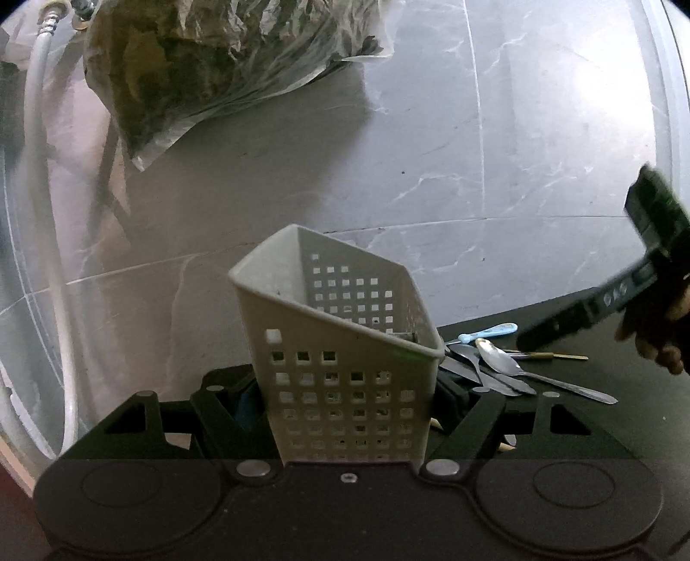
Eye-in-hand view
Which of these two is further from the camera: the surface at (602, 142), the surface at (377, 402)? Comparing the surface at (602, 142) with the surface at (377, 402), the object at greater depth is the surface at (602, 142).
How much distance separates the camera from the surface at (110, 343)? The distance between the camera and the surface at (110, 343) comes out to 32 cm.
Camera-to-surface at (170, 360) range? The surface at (170, 360) lies at roughly 34 cm from the camera.
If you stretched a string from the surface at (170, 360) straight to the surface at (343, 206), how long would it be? From the surface at (170, 360) to the surface at (343, 206) it is 27 cm.
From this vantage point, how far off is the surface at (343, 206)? The distance from the camera to the surface at (343, 206) is 34 cm.
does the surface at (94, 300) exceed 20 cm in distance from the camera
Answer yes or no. Yes
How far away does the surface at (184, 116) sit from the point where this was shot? From where the picture was taken, the surface at (184, 116) is about 18 cm away.
